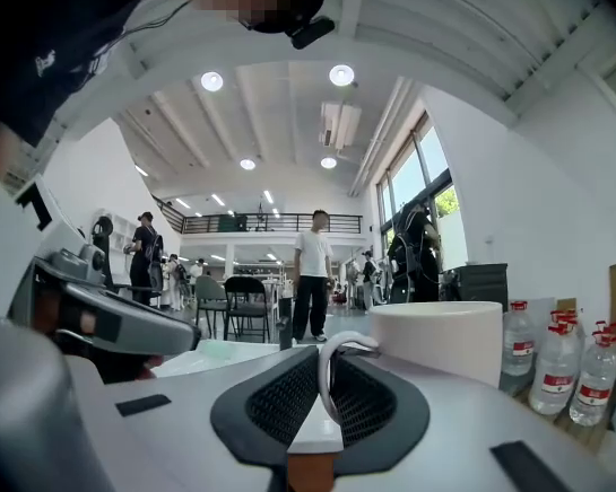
Input: Please determine how far apart the spot at 275,173 and the spot at 400,185 are. In meters, please. Return JSON.
Output: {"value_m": 4.76}
Input: Quick one: depth of the spot at 305,315? In meters, please. Return JSON.
Output: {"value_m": 2.01}
Input: depth check: the spot at 205,305 beyond the spot at 443,183? Return JSON.
Output: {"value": false}
Input: Say which is more distant from the camera: the spot at 176,263 or the spot at 275,173. Return JSON.
Output: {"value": "spot at 275,173"}
Input: Report the depth value at the spot at 469,186. In meters, please. Return JSON.
Output: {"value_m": 1.72}
Input: Checking: how far is the spot at 400,185 from my camera right now? In meters, please. Return JSON.
Output: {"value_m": 4.27}
Input: Tell me the distance between the spot at 469,186 and the spot at 443,183. In meters, please. Return JSON.
Output: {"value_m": 0.87}
Input: Distance from the spot at 305,315 to the spot at 205,305? In meters, please. Return JSON.
Output: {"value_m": 1.29}
